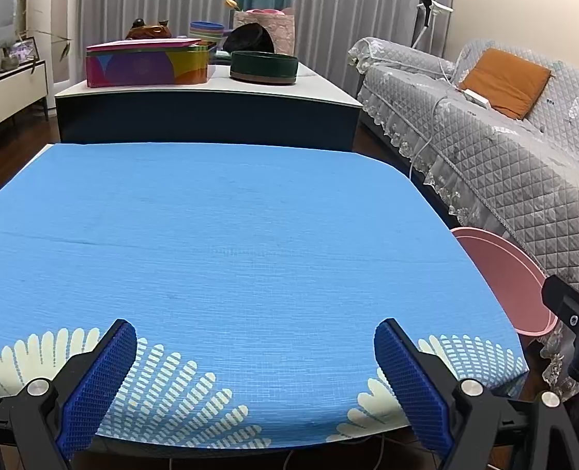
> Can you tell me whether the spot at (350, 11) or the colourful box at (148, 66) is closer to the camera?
The colourful box at (148, 66)
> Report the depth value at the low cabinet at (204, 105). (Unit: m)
0.507 metres
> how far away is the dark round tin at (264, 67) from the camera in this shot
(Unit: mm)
559 millimetres
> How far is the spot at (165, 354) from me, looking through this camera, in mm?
213 millimetres
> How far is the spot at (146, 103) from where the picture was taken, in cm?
48.6 centimetres
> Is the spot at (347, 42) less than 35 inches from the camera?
Nope
